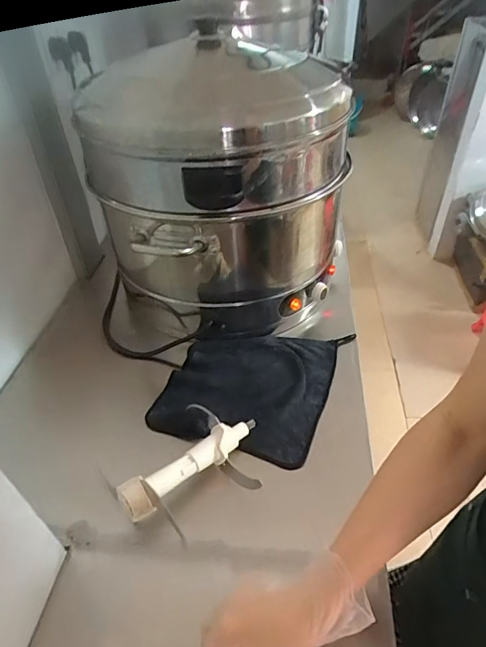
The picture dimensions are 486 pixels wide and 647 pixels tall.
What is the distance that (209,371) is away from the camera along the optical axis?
773 millimetres

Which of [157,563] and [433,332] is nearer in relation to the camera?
[157,563]

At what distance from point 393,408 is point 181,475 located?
3.942ft

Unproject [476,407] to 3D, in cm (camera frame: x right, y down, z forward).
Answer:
(21.1, 7.6, 38.1)

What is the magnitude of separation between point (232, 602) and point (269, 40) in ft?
4.016

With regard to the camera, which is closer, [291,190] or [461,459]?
[461,459]

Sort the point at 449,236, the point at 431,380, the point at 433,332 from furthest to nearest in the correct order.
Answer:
the point at 449,236 → the point at 433,332 → the point at 431,380

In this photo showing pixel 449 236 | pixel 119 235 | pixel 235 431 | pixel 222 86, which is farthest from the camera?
pixel 449 236

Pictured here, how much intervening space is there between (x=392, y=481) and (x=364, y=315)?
1.794 m

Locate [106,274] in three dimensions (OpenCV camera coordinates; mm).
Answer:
(-372, -135, 1152)

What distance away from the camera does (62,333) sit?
34.81 inches

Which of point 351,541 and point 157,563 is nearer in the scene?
point 351,541

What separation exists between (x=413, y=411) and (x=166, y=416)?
1.181 meters

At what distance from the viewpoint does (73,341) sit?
35.25 inches

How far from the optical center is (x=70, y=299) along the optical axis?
0.992m

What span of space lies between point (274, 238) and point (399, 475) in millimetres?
471

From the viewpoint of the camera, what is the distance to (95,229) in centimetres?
107.2

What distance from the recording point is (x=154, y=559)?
55.6cm

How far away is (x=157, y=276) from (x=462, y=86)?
7.146 ft

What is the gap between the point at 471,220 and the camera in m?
2.050

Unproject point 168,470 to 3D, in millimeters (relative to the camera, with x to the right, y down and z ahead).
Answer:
(-104, 207, 591)

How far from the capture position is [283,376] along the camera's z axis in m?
0.772

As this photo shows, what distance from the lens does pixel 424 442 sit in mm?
406
